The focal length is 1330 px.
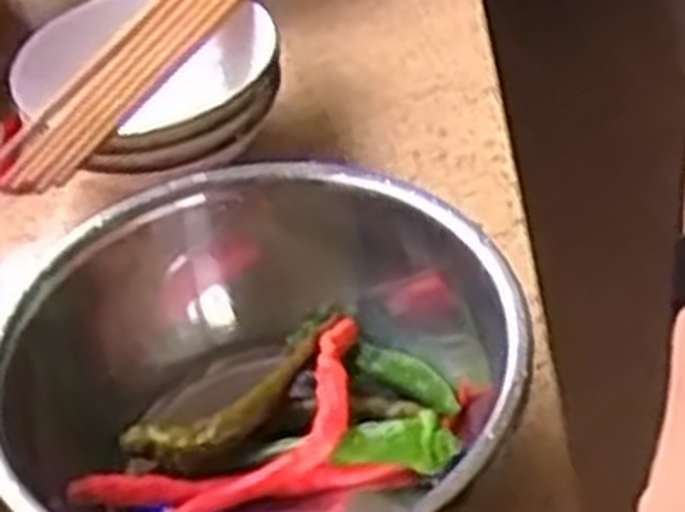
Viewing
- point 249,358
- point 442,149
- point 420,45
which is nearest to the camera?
point 249,358

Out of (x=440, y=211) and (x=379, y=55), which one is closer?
(x=440, y=211)

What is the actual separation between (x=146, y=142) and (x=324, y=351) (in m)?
0.173

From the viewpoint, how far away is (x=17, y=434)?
689 millimetres

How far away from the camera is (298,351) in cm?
65.2

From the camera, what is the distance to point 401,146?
0.822 meters

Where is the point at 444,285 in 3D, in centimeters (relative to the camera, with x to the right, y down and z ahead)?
(5.6, 1.6, 72.6)

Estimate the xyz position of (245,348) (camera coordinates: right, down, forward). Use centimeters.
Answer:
(-5.0, 4.8, 68.6)

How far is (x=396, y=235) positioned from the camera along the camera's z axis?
703 mm

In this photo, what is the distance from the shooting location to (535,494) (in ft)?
2.032

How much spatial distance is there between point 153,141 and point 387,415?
0.678 feet

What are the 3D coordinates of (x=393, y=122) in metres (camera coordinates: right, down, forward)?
(0.032, -0.084, 0.834)

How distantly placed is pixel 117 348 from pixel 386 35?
328 millimetres

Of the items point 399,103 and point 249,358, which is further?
point 399,103

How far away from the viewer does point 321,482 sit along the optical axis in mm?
618

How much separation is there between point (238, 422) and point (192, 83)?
25.2 centimetres

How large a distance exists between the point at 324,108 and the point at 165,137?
15.9 cm

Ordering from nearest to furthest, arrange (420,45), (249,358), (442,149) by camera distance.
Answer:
(249,358) → (442,149) → (420,45)

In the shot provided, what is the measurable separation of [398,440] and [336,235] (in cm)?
12.9

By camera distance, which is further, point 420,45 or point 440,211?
point 420,45

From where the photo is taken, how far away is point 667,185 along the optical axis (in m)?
2.467

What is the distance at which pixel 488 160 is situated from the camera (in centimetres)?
79.9

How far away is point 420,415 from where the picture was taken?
628 millimetres
